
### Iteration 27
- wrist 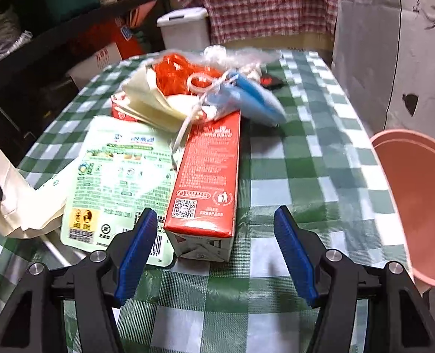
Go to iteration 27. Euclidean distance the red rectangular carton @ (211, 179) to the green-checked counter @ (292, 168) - 3.8 in

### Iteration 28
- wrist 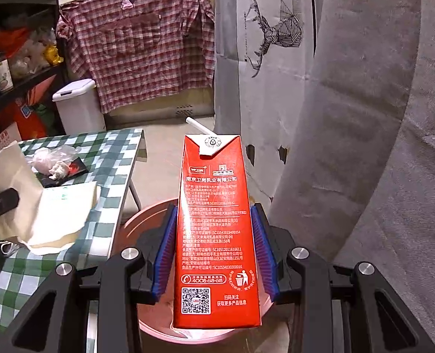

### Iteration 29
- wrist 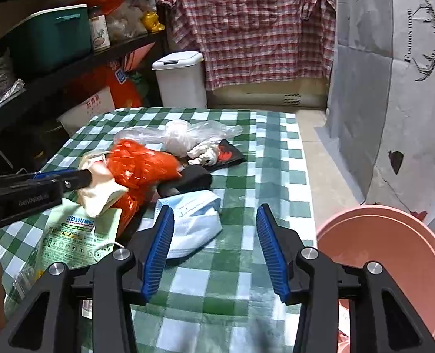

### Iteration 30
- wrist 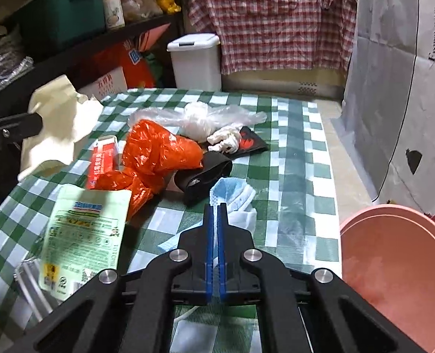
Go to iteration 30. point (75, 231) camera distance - 7.1 in
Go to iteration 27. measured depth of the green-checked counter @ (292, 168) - 8.0 in
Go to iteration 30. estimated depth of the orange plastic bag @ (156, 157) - 9.0 in
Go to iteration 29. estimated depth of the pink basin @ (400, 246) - 10.6 in
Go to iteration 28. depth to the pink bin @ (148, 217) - 14.7 in
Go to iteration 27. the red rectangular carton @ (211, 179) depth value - 5.6 in
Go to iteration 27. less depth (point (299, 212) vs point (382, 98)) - point (299, 212)
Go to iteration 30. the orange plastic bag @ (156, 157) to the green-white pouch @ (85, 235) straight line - 4.2 in
